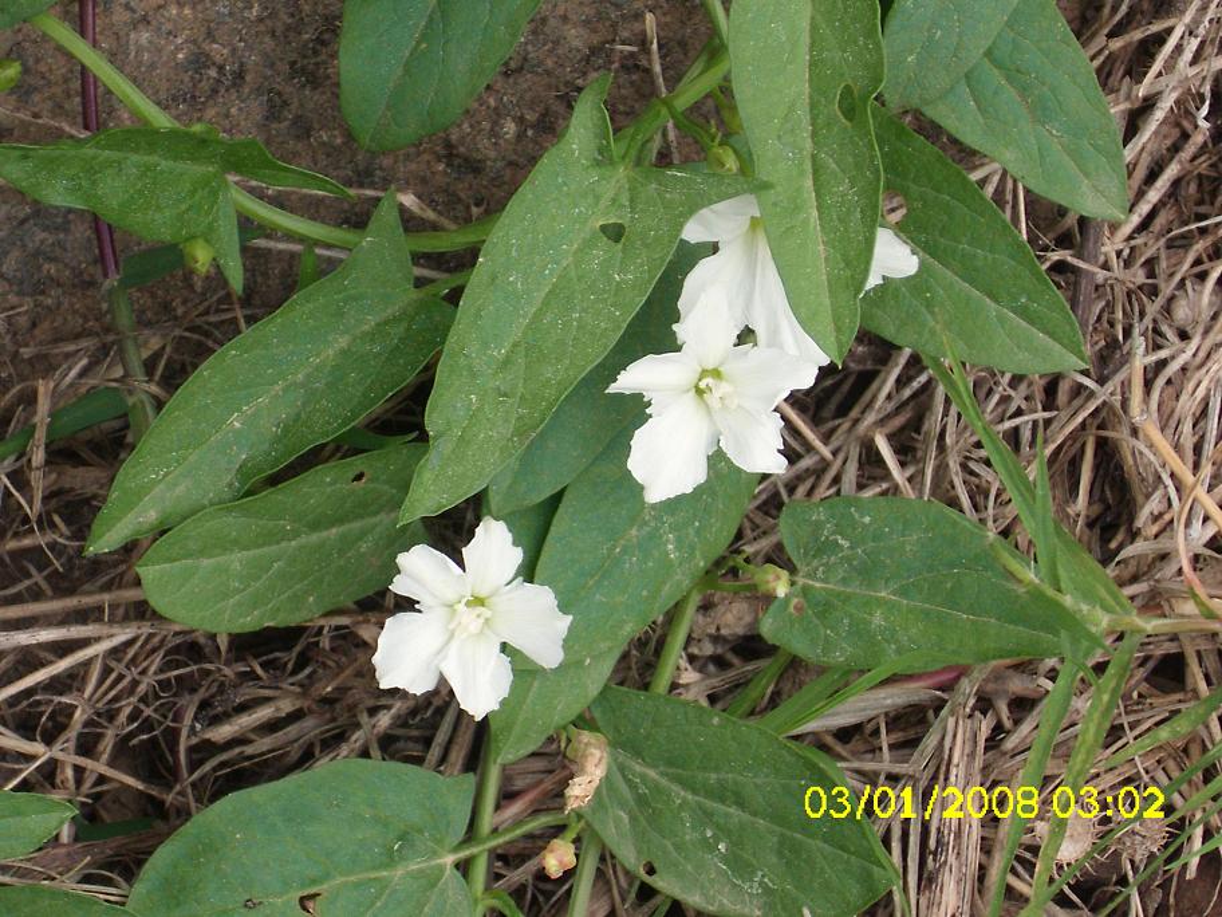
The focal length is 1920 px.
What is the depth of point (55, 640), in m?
0.281
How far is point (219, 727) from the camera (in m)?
0.284
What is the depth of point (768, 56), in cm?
22.6
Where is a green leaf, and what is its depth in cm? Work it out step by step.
Pixel: (550, 299)
Edges: (413, 516), (630, 166)
Apparent size = √((630 − 413)² + (516 − 166)²) = 412 px
True size ≈ 5.0 cm
Distance from the camera = focal length × true size ÷ apparent size = 1920 × 5.0 ÷ 412 = 23.3 cm
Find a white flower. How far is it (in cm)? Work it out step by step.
Pixel: (763, 275)
Edges: (698, 264), (913, 272)
Apparent size = √((913 − 698)² + (272 − 264)²) = 215 px
True size ≈ 2.8 cm
Distance from the camera = focal length × true size ÷ apparent size = 1920 × 2.8 ÷ 215 = 25.0 cm
